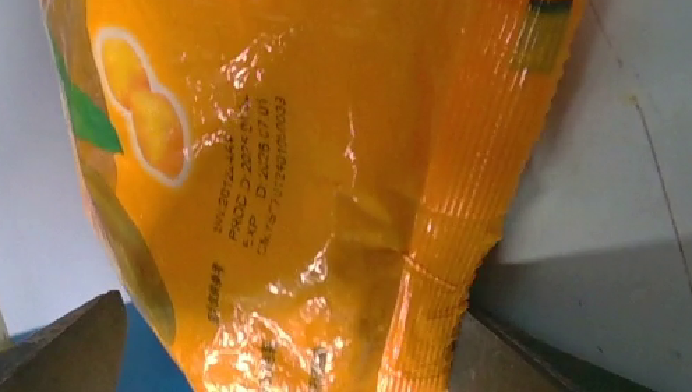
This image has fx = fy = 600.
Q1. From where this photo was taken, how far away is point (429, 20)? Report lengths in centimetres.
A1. Close to 9.8 cm.

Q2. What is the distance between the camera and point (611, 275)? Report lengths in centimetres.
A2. Somewhere near 11.1 cm.

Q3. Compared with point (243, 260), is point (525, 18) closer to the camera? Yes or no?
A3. Yes.

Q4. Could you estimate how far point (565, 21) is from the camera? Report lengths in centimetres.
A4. Its depth is about 9.6 cm.

